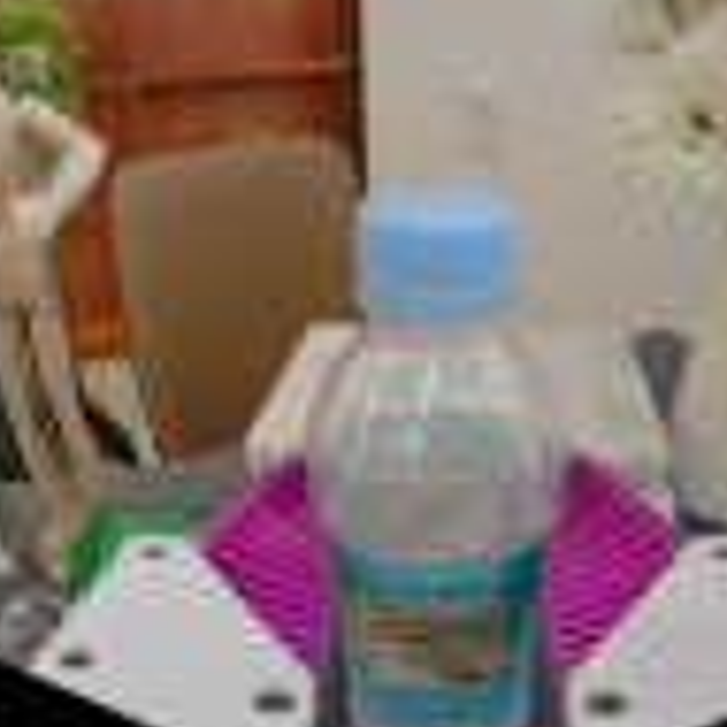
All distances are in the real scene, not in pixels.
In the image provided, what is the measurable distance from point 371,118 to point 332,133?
48.69 inches

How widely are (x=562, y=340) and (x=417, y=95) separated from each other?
0.685 metres

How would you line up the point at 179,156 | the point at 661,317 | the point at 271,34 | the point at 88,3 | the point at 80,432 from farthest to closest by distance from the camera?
the point at 271,34 > the point at 88,3 > the point at 179,156 > the point at 661,317 > the point at 80,432

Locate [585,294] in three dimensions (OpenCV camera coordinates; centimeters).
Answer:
(25.0, -7.1, 72.9)

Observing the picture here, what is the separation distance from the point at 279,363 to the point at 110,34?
1593 millimetres

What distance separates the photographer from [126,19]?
185.2 cm

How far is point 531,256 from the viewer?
0.811m

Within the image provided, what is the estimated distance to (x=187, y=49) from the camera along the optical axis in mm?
2057

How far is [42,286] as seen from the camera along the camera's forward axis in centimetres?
30.4

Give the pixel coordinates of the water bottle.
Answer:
(432,485)

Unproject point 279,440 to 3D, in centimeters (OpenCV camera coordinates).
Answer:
(-4.7, 4.4, 37.4)

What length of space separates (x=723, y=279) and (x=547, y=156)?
0.441 metres

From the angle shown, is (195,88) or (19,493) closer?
(19,493)

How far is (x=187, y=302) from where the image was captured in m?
0.948

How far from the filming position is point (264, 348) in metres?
1.020

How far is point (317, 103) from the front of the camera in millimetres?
2295

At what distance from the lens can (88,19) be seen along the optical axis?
190.9 cm

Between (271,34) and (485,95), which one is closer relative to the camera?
(485,95)
